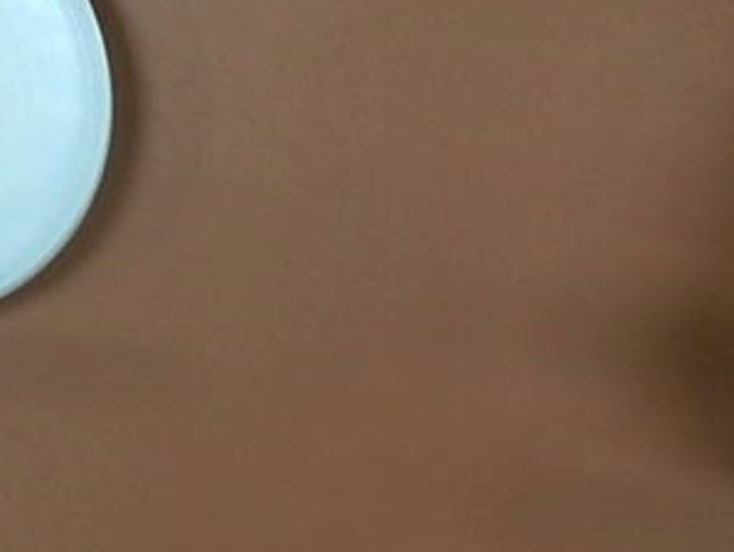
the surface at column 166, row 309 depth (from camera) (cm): 42.9
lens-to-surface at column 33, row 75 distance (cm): 41.2
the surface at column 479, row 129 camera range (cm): 41.0
